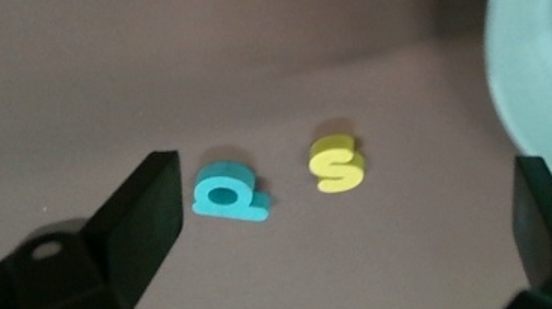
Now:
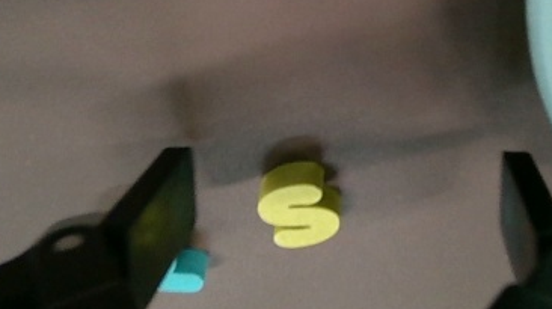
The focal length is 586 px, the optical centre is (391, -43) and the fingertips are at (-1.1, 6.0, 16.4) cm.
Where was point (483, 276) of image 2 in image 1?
[461, 222]
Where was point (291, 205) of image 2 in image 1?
[331, 163]
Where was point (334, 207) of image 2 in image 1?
[360, 165]
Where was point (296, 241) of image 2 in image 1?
[332, 188]
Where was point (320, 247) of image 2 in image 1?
[349, 193]
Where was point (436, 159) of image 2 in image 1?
[430, 135]
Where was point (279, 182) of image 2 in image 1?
[323, 147]
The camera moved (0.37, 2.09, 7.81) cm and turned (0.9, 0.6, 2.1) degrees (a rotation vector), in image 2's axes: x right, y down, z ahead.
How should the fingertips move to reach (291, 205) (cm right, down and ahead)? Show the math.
Same point in image 1: (331, 163)
Lens distortion: small
With the camera's turn undone = (331, 163) rotated by (-0.9, -0.6, -2.1) degrees = (332, 176)
Disparity in x = 332 - 291 = 41 px
Pixels from centre = 332 - 391 = -59 px
Depth = (focal length * move right - pixels from centre * move ahead) / disparity = (586 * 0.37 - (-59) * 7.81) / 41 = (216.82 - (-460.79)) / 41 = 677.61 / 41 = 16.5 cm
Right of the camera = (x - centre x) * depth / focal length = (291 - 391) * 16.5 / 586 = -2.8 cm
Down from the camera = (y - centre y) * depth / focal length = (205 - (-43)) * 16.5 / 586 = 7.0 cm
Offset = (right, down, depth) - fingertips = (-2.8, 7.0, 16.5) - (-1.1, 6.0, 16.4) = (-1.7, 1.0, 0.1) cm
Between the fingers? maybe
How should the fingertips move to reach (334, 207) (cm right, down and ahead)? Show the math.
Same point in image 1: (360, 165)
Lens distortion: small
With the camera's turn undone = (360, 165) rotated by (-0.9, -0.6, -2.1) degrees = (362, 177)
Disparity in y = 177 - 207 = -30 px
Pixels from centre = 177 - (-43) = 220 px
Depth = (focal length * move down - pixels from centre * move ahead) / disparity = (586 * 2.09 - 220 * 7.81) / (-30) = (1224.74 - 1718.2) / (-30) = -493.46 / (-30) = 16.4 cm
Right of the camera = (x - centre x) * depth / focal length = (334 - 391) * 16.4 / 586 = -1.6 cm
Down from the camera = (y - centre y) * depth / focal length = (207 - (-43)) * 16.4 / 586 = 7.0 cm
Offset = (right, down, depth) - fingertips = (-1.6, 7.0, 16.4) - (-1.1, 6.0, 16.4) = (-0.5, 1.0, 0.0) cm
Between the fingers? maybe
